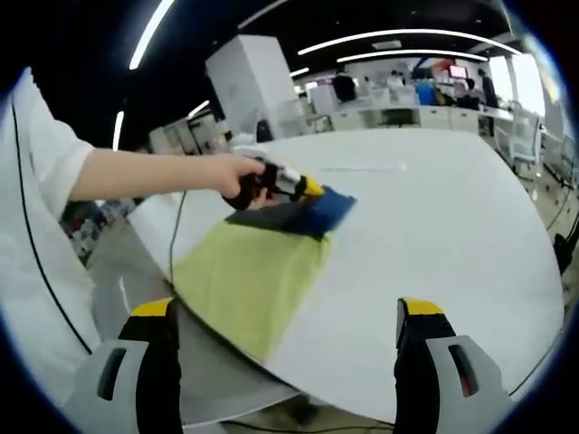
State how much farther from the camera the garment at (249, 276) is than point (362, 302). 11.1 cm
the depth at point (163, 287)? 38.5 cm
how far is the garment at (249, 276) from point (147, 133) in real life 776.9 cm
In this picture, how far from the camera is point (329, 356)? 18.3 cm
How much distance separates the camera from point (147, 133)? 526.6 cm
